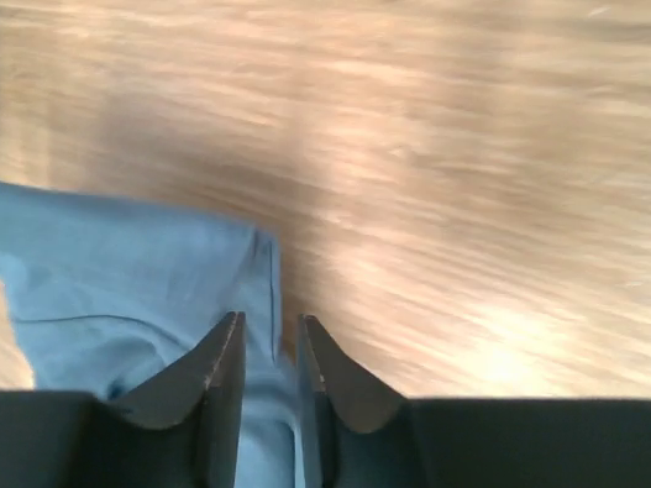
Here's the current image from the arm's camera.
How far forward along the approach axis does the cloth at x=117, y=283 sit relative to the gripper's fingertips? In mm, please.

65 millimeters

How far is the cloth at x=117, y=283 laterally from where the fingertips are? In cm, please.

left by 7.7 centimeters

